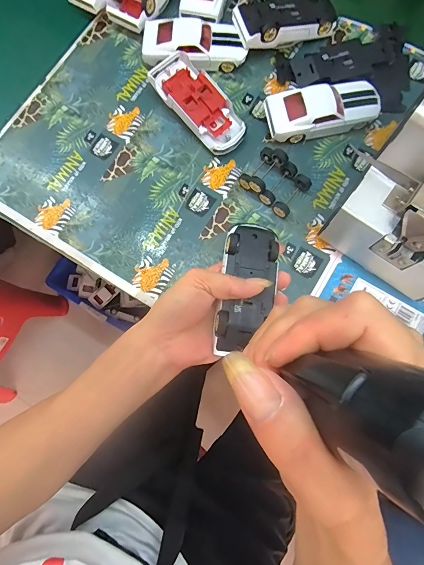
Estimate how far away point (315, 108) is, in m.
0.38
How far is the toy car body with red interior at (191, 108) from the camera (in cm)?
39.8
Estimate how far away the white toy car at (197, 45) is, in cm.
41.6
